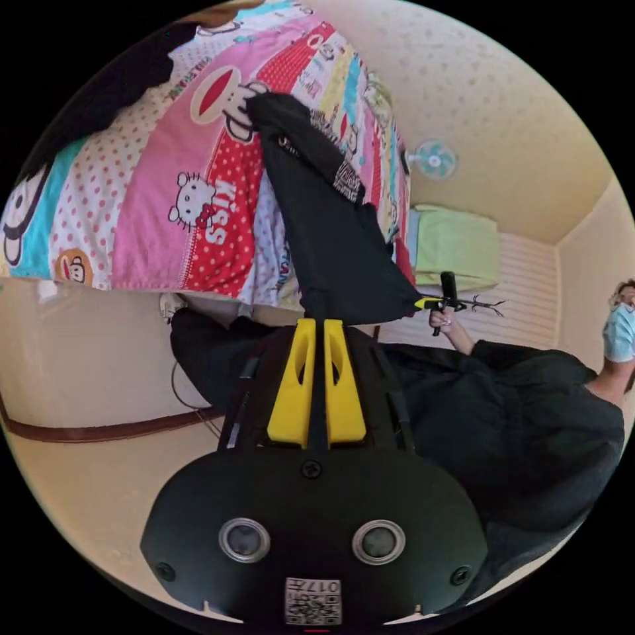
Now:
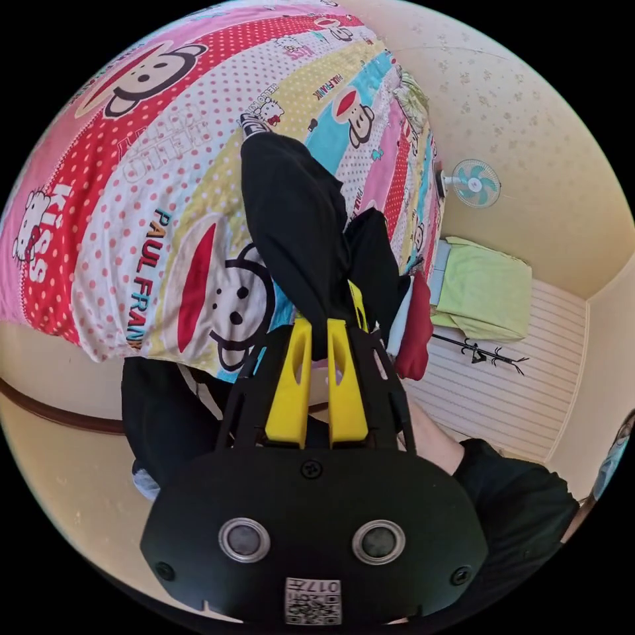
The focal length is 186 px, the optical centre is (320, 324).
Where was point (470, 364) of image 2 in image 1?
[452, 313]
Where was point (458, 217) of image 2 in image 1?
[423, 188]
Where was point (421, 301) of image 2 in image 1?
[404, 265]
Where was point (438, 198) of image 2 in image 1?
[405, 176]
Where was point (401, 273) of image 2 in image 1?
[386, 242]
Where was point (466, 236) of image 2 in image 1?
[432, 202]
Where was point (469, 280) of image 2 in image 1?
[440, 240]
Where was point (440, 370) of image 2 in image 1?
[426, 322]
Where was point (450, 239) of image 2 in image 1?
[419, 206]
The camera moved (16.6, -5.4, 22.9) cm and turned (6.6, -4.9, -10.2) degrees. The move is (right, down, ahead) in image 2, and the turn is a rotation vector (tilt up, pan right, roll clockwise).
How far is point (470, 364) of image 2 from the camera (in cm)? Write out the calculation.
In image 1: (452, 313)
Lens distortion: too large to triangulate
Estimated depth ≈ 177.3 cm
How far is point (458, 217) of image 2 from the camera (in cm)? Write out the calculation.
In image 1: (423, 188)
Lens distortion: too large to triangulate
Estimated depth ≈ 144.1 cm
